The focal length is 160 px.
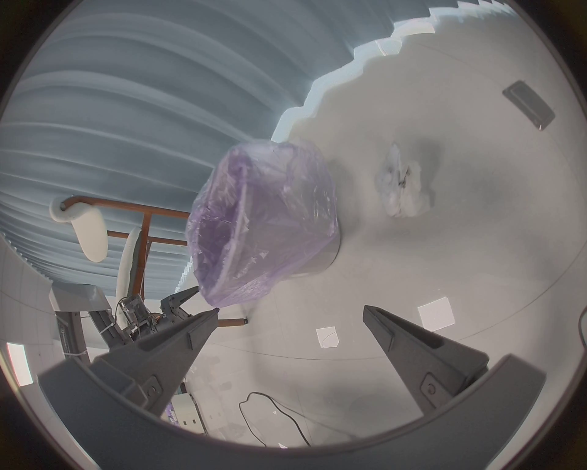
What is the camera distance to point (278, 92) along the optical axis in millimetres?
459

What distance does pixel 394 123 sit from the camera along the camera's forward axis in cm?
25.9

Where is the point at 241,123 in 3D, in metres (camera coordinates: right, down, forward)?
(-0.183, -0.399, 0.477)

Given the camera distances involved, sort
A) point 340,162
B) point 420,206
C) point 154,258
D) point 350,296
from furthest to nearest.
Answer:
point 154,258 → point 340,162 → point 350,296 → point 420,206

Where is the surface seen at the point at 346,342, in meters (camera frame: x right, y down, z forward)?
(0.104, 0.208, 0.265)

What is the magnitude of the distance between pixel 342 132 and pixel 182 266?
1.857 meters

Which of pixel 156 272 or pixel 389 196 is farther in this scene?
pixel 156 272

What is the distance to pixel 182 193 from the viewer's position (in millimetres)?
691

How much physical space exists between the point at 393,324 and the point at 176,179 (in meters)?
0.848

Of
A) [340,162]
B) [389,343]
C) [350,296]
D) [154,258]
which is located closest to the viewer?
[389,343]

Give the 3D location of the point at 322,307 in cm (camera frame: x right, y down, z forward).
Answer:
(6.4, 15.4, 32.2)

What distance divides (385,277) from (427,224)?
110 mm

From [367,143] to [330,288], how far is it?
1.067 feet

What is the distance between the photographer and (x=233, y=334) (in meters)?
0.606

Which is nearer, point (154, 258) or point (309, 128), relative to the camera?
point (309, 128)

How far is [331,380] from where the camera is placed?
0.862 ft

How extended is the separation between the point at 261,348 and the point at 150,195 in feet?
2.829

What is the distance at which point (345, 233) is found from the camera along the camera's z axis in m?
0.323

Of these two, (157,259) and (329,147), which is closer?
(329,147)

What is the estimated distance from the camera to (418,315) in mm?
189

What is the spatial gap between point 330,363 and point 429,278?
0.844 feet

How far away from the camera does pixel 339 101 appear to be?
371mm

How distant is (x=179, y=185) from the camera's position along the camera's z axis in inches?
24.44
